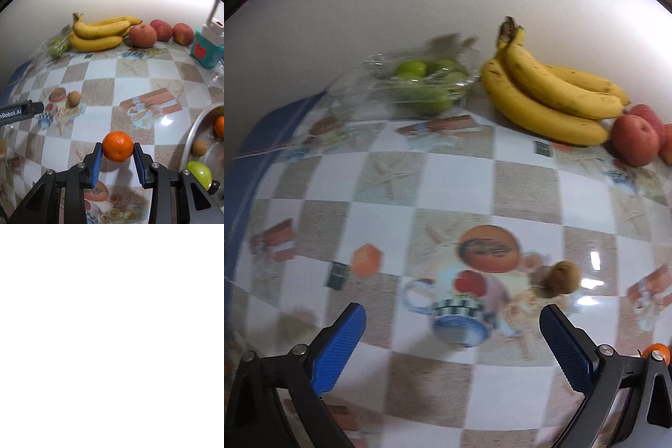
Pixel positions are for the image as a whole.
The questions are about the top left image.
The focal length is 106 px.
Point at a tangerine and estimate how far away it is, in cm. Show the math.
Position in the image: (117, 146)
Opposite edges: (117, 130), (117, 162)
Span in pixels = 162 - 130 = 32 px
Real span ~ 3.5 cm
Depth = focal length * real span / span in pixels = 106 * 3.5 / 32 = 11.6 cm
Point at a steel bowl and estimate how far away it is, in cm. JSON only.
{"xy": [203, 119], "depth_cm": 11.2}
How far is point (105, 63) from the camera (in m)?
0.215
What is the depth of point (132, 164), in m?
0.137
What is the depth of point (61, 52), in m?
0.262
